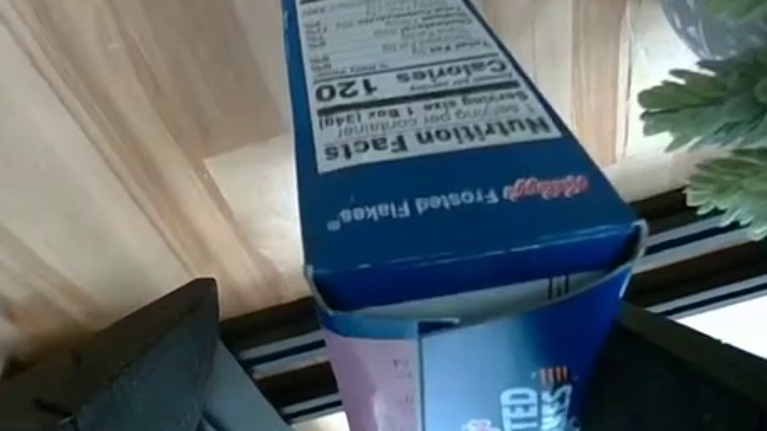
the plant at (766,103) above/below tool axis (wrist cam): 38 mm up
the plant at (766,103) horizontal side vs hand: Right
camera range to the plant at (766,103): 100 mm
